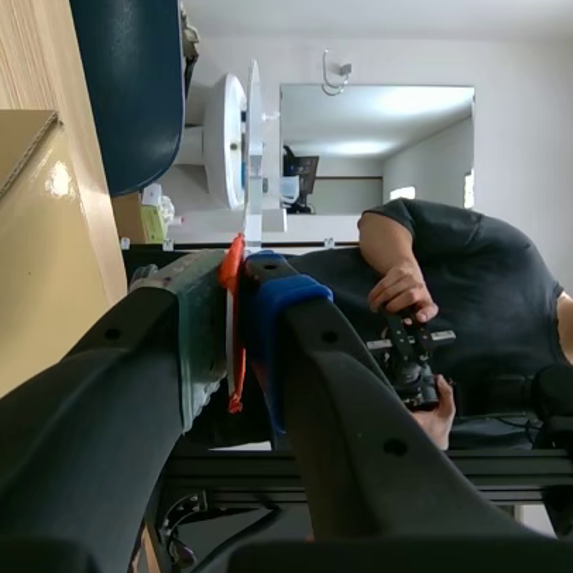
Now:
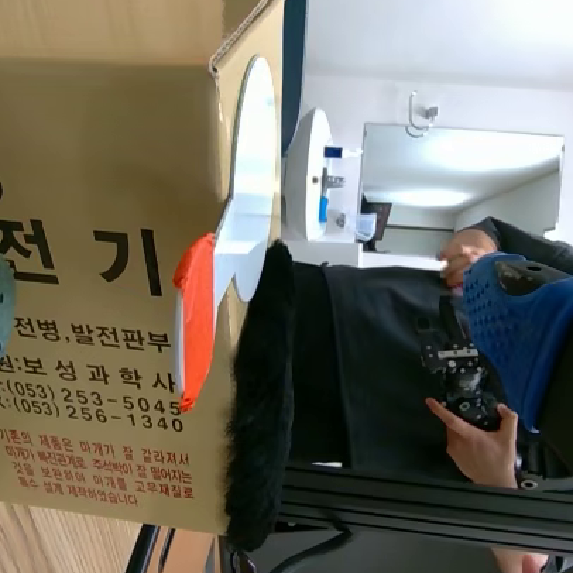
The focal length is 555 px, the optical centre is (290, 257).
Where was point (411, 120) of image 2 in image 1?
[326, 79]
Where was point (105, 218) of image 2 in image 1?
out of view
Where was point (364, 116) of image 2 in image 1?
[279, 76]
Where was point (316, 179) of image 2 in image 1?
[235, 146]
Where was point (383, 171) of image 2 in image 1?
[306, 126]
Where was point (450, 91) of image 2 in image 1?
[362, 46]
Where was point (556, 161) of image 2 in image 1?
[470, 109]
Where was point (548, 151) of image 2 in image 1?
[462, 98]
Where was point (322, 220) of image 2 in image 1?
[244, 187]
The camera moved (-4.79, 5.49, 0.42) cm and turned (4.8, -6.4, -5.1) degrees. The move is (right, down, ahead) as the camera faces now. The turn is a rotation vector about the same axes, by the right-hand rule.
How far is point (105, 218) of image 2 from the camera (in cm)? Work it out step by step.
In image 1: out of view, so can't triangulate
Estimated depth: about 13.0 cm
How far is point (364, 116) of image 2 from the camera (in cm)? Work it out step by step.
In image 1: (279, 76)
Lens distortion: small
Corrected for the turn = (279, 76) rotated by (-4.8, 6.4, 5.1) degrees = (354, 128)
Shift in y = 128 - 116 = 12 px
Pixels from centre = 128 - 257 = -129 px
Depth = (focal length * move down - pixels from centre * move ahead) / shift = (555 * 5.49 - (-129) * 0.42) / 12 = (3046.95 - (-54.18)) / 12 = 3101.13 / 12 = 258.4 cm
